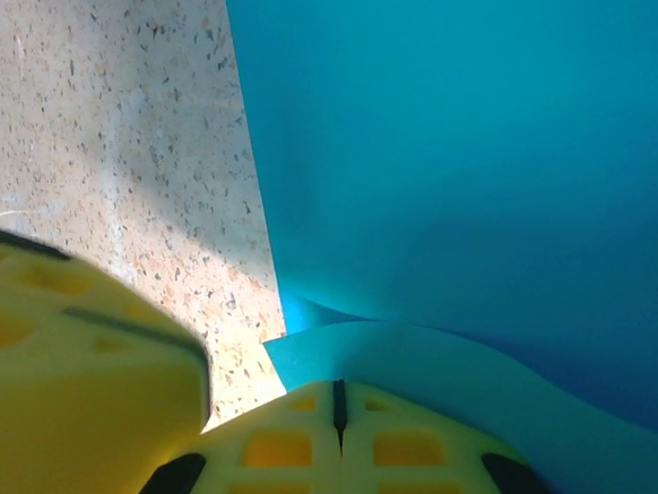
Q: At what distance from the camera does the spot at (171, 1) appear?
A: 11.1 centimeters
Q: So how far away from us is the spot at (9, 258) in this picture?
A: 7.5 centimeters
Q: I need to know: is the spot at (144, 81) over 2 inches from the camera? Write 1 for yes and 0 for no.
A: 1
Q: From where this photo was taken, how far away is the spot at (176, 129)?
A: 12.1 centimeters
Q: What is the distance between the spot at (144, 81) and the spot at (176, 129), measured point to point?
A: 2.1 centimeters
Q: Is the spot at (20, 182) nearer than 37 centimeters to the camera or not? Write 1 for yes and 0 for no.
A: 1
